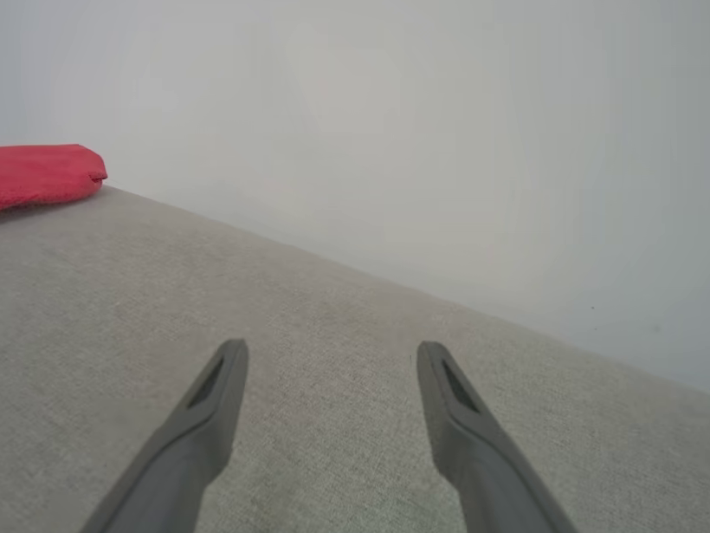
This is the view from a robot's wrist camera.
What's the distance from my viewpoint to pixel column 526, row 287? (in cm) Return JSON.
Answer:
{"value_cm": 48.7}
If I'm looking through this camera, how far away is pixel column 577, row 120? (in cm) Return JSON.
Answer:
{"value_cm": 40.6}
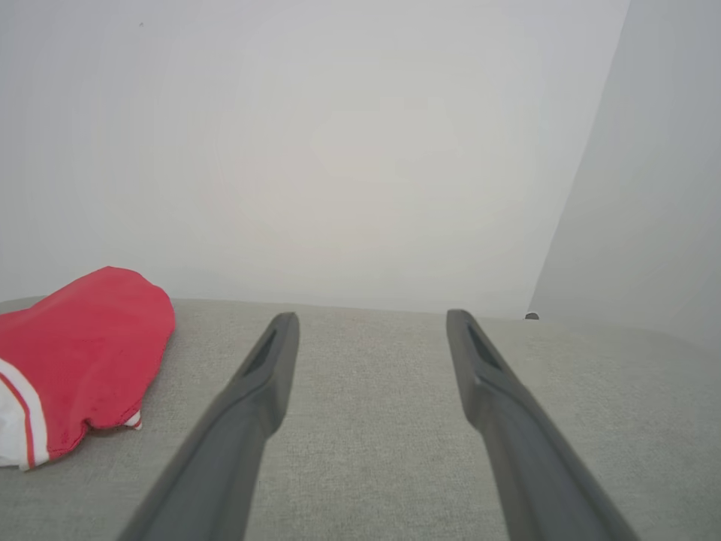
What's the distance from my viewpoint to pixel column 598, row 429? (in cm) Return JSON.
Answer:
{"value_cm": 31.5}
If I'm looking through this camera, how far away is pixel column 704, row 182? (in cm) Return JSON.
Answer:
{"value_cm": 74.8}
